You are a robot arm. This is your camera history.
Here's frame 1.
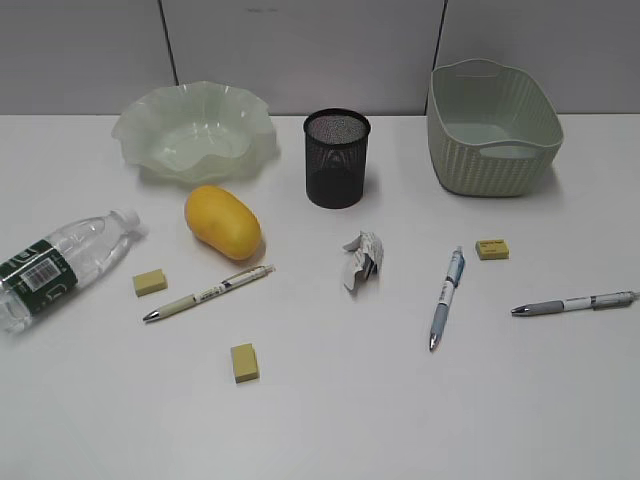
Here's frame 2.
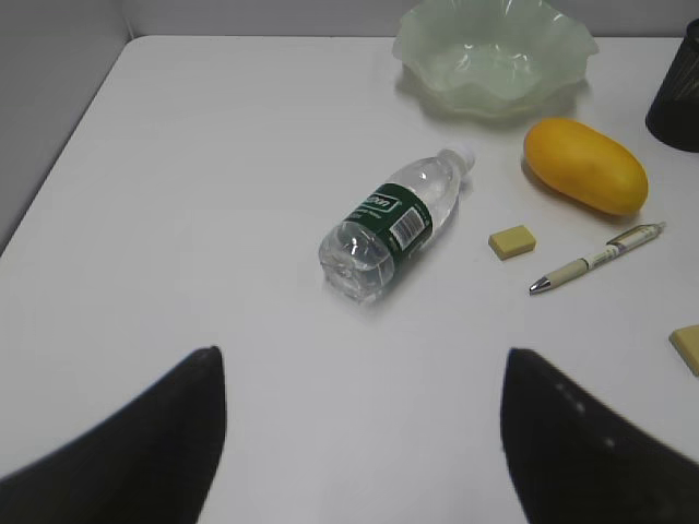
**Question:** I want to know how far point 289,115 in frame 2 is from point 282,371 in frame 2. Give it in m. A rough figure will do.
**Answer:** 0.31 metres

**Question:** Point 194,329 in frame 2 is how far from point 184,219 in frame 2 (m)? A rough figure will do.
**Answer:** 0.12 metres

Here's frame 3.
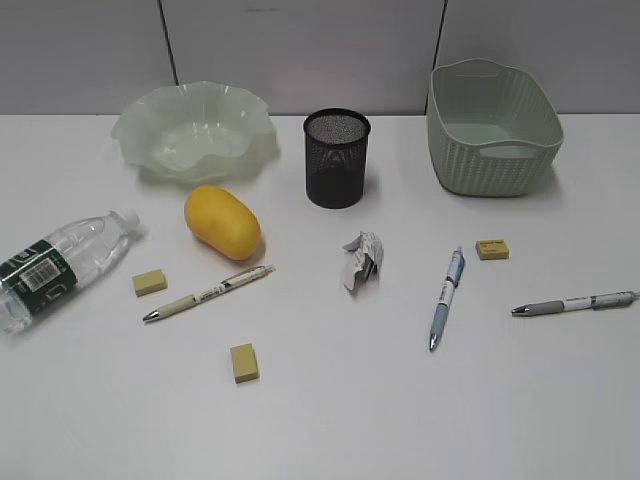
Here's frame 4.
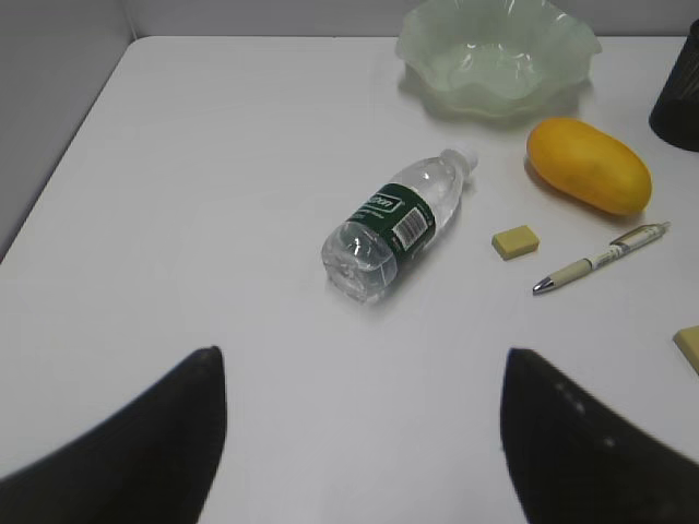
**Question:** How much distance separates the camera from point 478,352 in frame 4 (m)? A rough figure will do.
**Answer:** 0.39 metres

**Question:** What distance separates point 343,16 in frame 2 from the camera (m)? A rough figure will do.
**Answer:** 0.68 metres

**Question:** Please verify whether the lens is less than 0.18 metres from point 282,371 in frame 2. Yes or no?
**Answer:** No

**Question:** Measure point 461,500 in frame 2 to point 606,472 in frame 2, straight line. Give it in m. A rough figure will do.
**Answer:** 0.28 metres

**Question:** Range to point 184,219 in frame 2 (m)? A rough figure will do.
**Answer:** 0.48 metres

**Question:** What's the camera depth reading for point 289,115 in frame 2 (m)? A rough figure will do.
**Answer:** 0.59 metres

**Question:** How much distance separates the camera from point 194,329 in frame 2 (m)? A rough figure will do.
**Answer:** 0.41 metres

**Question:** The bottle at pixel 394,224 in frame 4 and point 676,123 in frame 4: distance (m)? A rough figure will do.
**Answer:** 0.33 metres

